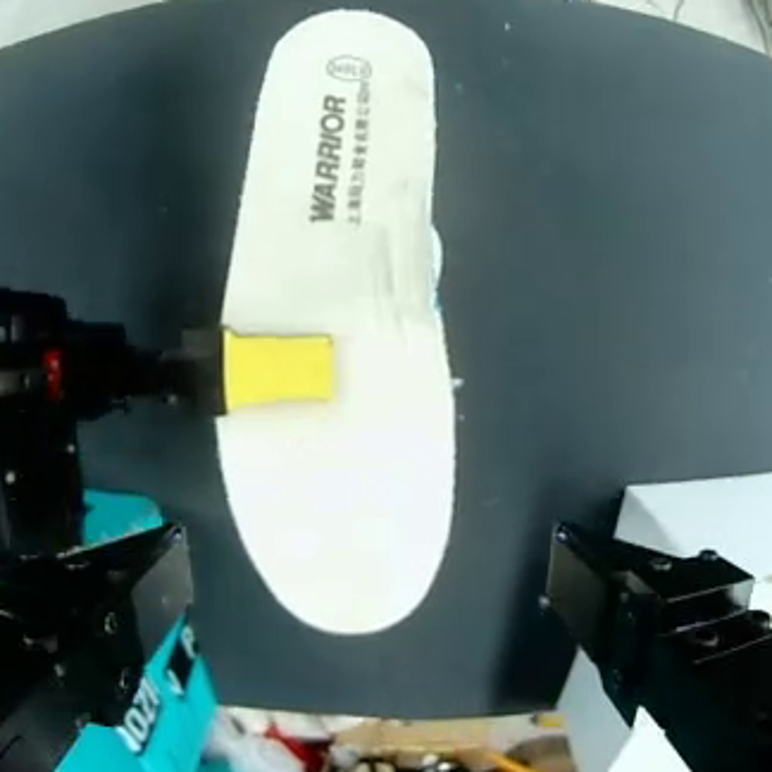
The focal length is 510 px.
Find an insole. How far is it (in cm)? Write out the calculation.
Pixel: (341, 322)
Edges: (223, 326), (442, 319)
Size in the image = √((442 - 223)² + (326 - 319)²) = 219 px
Actual size ≈ 7.6 cm
Distance from the camera = focal length × actual size / size in the image = 510 × 7.6 / 219 = 17.7 cm
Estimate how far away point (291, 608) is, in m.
0.172
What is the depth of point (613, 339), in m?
0.341
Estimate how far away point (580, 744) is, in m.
0.352
